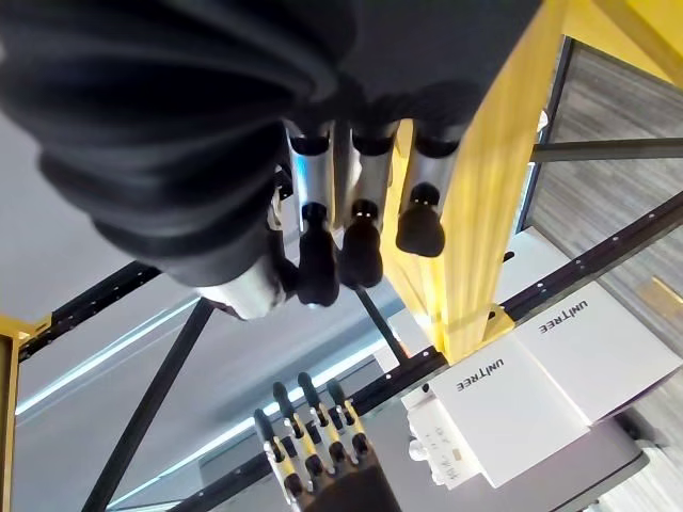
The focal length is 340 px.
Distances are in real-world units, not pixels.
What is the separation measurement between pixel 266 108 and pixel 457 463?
1.223 metres

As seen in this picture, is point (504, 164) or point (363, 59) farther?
point (504, 164)

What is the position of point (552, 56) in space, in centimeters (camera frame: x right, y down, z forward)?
(10.1, -9.6, 14.8)

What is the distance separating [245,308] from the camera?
9.2 centimetres

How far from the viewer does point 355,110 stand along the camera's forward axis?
8.2 cm

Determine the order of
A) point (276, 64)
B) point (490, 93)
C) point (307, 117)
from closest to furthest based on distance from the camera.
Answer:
point (276, 64)
point (307, 117)
point (490, 93)

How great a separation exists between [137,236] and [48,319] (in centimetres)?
81.0

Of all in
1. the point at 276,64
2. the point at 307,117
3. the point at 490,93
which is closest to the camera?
the point at 276,64

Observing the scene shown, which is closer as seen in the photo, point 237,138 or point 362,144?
point 237,138

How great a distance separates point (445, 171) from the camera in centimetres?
10.6

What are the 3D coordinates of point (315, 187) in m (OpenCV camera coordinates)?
(-0.003, -0.028, 0.108)

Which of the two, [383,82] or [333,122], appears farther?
[333,122]

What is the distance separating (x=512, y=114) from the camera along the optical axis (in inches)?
6.30

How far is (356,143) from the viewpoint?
0.102 m

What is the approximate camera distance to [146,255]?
65 millimetres

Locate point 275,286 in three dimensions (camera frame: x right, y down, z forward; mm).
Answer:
(-13, 4, 91)

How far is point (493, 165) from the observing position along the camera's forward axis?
0.180m

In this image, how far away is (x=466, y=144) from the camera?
6.35 inches

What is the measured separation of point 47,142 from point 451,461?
123.1 centimetres

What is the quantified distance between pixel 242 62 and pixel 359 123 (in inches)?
1.94

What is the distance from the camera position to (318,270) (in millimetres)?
97

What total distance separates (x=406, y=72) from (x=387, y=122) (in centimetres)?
2.1
